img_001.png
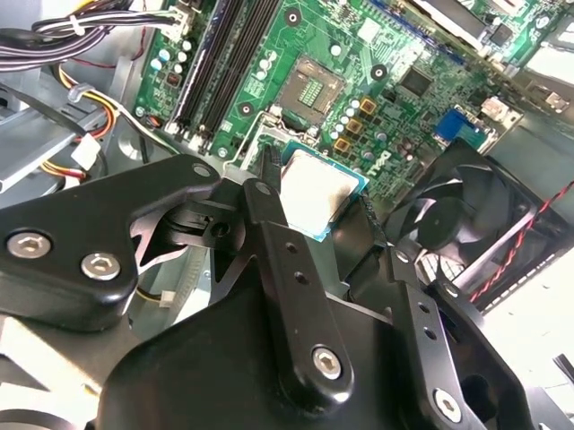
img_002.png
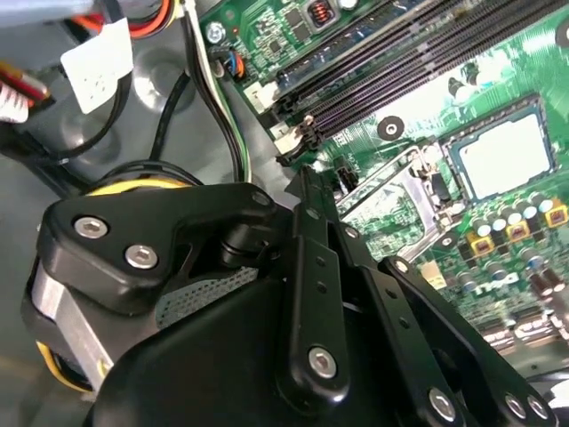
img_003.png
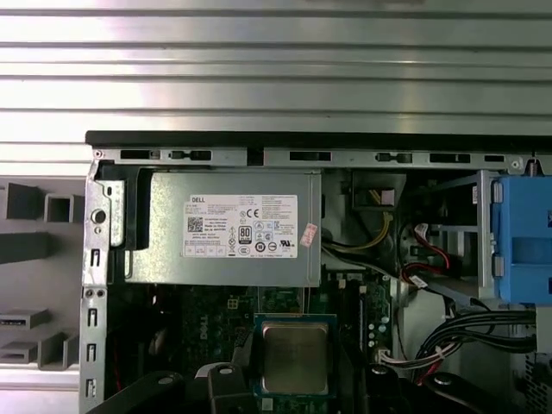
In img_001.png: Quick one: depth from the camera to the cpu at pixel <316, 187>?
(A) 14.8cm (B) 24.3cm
(A)
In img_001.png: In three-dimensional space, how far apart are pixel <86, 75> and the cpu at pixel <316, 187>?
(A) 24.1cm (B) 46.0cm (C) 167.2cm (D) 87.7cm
(A)
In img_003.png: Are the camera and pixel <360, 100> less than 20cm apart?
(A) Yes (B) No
(B)
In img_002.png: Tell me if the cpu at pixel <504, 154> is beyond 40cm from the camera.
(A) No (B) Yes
(A)
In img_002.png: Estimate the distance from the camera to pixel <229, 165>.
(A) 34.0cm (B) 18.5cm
(B)
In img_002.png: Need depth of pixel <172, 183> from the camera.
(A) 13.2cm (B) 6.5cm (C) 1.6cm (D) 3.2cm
(A)
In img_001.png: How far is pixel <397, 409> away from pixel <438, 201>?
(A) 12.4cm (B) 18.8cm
(B)
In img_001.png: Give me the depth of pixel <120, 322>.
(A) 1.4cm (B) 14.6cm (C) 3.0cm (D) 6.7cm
(D)
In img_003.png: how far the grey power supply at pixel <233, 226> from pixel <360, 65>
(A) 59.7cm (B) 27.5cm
(B)
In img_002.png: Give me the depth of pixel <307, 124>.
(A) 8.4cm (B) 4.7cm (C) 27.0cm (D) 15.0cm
(D)
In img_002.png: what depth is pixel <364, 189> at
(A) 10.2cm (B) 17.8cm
(B)
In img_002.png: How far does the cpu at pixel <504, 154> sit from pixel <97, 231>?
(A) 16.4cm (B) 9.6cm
(A)
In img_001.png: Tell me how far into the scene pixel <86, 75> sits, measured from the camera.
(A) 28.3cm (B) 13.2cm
(A)
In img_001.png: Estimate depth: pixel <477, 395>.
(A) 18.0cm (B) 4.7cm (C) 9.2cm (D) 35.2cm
(C)
